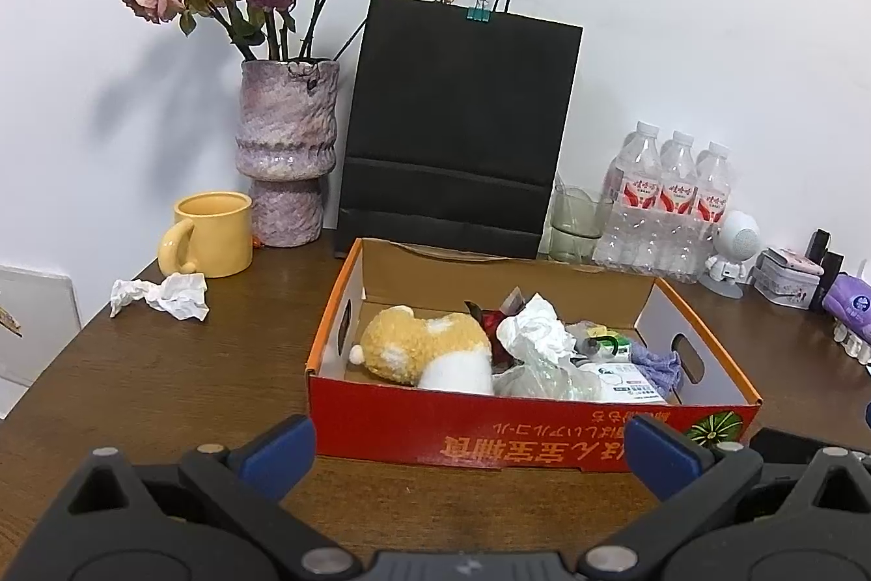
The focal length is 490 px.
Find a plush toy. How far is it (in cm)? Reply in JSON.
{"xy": [446, 355], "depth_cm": 35.8}
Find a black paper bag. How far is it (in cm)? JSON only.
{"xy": [460, 105], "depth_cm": 53.6}
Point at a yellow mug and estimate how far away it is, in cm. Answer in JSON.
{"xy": [211, 237], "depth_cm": 47.8}
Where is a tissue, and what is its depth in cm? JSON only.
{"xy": [178, 296], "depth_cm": 43.0}
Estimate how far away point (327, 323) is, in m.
0.328
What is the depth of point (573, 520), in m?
0.295
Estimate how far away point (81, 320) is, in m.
0.750
